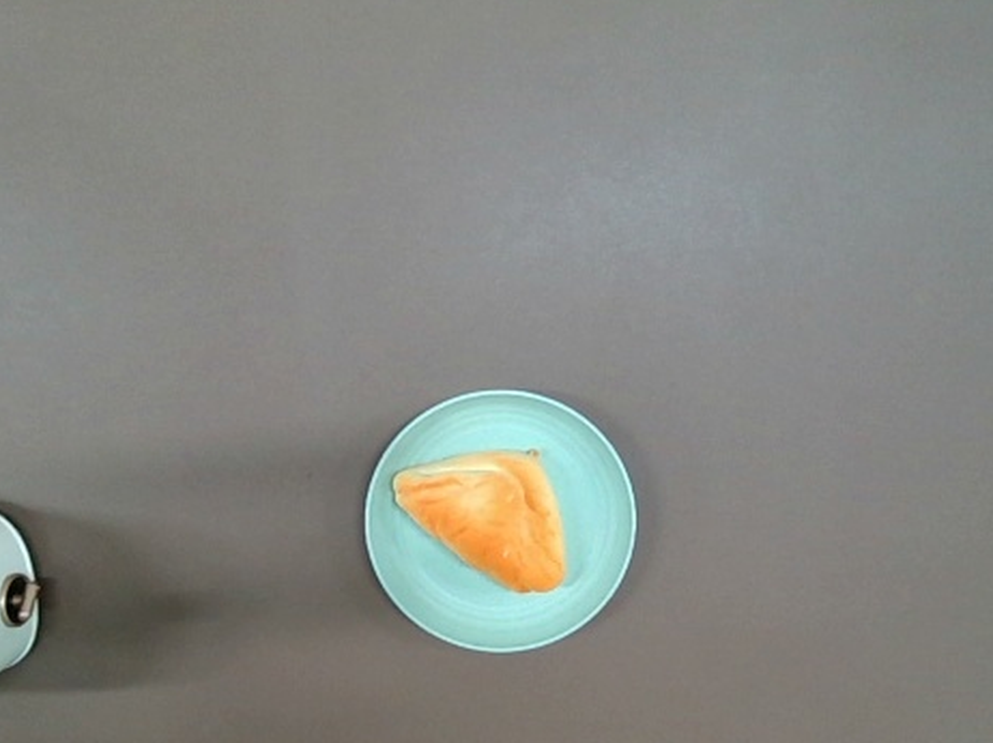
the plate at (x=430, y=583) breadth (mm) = 201
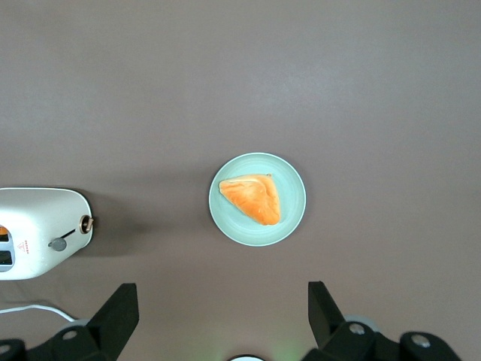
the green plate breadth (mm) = 201
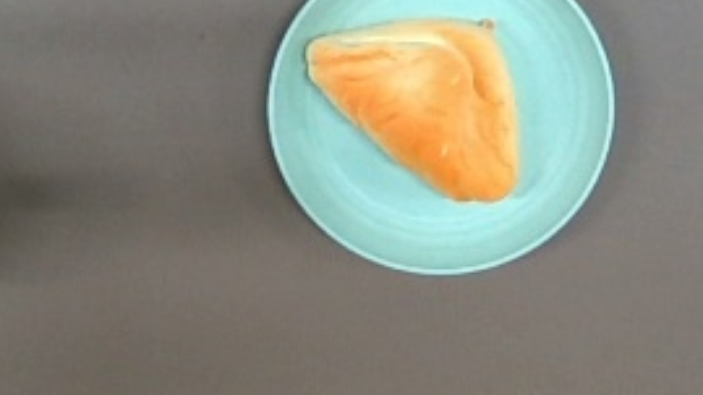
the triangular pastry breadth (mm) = 99
